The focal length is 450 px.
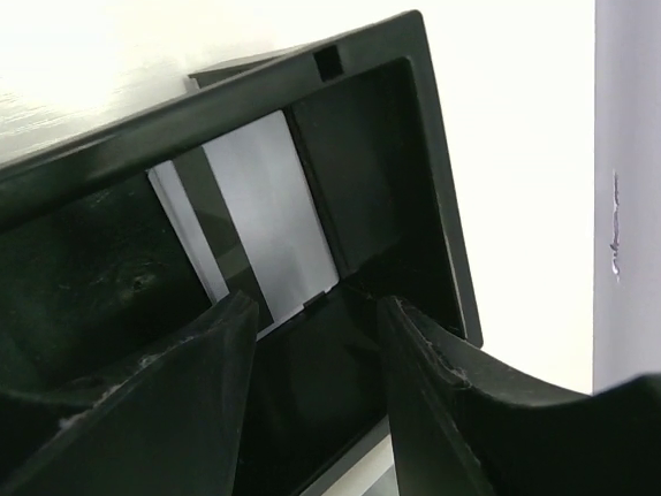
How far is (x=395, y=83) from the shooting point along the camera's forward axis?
0.14 meters

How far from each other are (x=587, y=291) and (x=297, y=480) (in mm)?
359

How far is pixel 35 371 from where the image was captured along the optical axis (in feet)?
0.50

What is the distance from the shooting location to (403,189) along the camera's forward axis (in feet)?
0.52

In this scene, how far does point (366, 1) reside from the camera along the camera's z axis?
0.20 metres

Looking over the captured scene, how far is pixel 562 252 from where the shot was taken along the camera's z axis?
360 mm

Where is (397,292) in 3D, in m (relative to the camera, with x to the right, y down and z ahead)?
(0.028, 0.019, 0.189)

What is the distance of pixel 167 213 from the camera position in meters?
0.17

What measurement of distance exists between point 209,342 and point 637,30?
37.6 cm

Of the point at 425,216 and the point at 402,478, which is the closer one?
the point at 402,478

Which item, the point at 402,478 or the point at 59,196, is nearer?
the point at 59,196

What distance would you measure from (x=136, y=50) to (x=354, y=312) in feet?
0.43

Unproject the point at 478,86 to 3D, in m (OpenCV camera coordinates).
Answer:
(0.084, -0.092, 0.256)

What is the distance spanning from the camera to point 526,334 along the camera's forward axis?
0.36 m

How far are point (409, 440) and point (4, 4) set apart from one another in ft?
0.53

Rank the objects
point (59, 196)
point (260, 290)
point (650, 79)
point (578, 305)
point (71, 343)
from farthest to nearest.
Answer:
point (578, 305)
point (650, 79)
point (260, 290)
point (71, 343)
point (59, 196)

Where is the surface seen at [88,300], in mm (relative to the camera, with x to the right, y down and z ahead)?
(-86, 19, 158)

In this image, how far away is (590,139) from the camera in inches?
13.51

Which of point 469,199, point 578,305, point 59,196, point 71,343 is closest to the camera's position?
point 59,196

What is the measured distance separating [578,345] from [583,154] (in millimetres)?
183

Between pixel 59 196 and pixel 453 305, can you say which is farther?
pixel 453 305

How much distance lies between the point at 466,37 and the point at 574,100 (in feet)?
0.41

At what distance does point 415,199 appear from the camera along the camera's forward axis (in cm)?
15.7
